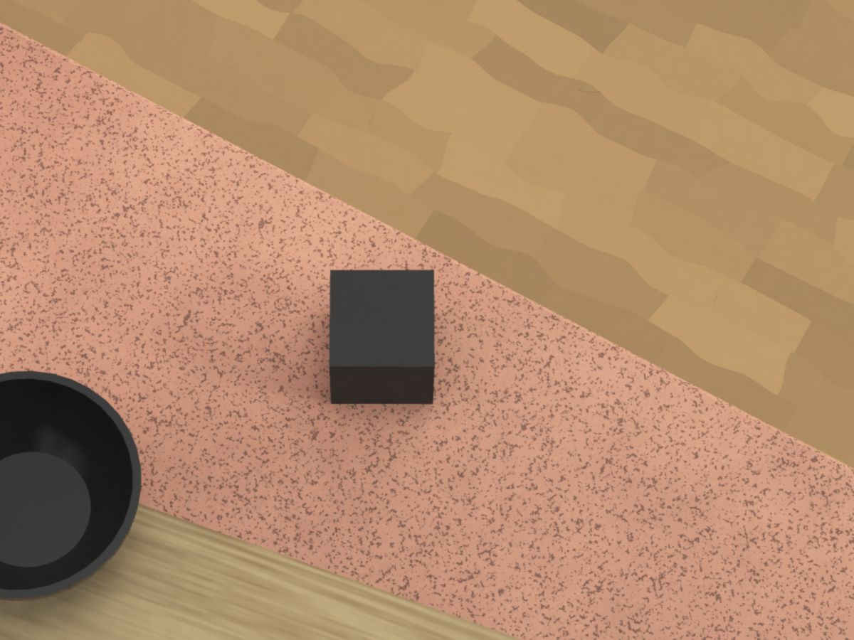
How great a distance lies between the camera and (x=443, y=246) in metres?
2.05

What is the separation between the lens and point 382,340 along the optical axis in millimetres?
1055

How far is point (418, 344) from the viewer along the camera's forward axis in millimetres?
1054

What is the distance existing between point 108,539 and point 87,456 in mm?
36

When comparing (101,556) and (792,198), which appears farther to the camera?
(792,198)

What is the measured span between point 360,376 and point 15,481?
131 mm

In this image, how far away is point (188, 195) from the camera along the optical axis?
1.12 meters

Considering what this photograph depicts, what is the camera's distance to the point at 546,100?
82.59 inches

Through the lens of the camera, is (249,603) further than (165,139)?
No

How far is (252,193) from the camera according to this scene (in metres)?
1.12

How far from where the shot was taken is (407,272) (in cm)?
106.5

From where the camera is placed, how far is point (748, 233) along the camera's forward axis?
206.1 centimetres

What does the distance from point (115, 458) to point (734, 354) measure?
40.20 inches

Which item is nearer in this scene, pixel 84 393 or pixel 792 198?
pixel 84 393

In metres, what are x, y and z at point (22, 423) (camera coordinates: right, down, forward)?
(-0.146, 0.037, 1.068)

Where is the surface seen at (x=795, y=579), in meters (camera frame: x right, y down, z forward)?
(0.132, 0.093, 1.062)

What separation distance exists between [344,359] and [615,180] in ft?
3.42
